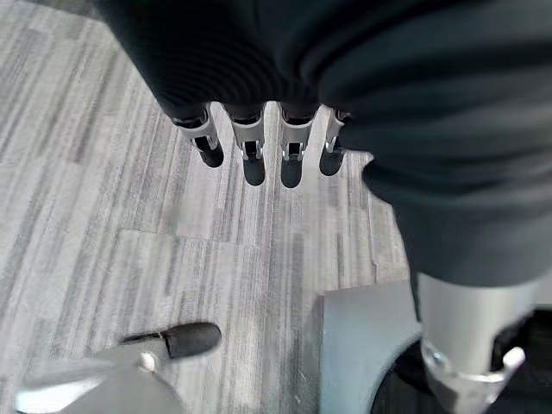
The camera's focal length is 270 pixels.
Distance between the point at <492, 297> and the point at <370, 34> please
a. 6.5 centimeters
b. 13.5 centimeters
a
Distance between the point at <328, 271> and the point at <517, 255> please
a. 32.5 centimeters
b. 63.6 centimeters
b
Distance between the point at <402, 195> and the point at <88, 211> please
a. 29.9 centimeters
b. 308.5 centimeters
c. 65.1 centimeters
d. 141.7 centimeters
c
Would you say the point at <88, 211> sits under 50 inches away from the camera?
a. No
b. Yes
b
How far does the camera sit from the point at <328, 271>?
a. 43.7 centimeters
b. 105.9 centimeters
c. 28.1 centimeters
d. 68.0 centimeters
d
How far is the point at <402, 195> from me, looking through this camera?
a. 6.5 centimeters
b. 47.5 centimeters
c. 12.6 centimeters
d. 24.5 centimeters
a
